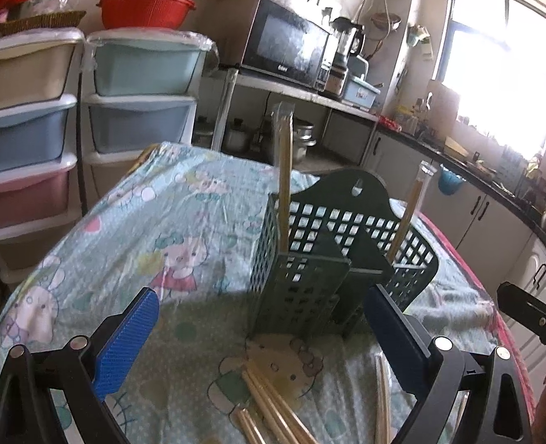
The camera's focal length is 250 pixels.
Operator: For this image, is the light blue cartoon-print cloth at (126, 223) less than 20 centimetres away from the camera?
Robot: No
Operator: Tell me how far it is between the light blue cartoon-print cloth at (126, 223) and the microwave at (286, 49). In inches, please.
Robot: Roughly 29.9 inches
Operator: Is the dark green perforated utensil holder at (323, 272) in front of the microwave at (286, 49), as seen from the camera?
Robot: Yes
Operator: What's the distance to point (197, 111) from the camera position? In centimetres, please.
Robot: Roughly 98.3 centimetres
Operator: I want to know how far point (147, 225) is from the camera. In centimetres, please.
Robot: Roughly 31.8 centimetres
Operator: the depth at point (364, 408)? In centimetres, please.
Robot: Roughly 17.8 centimetres
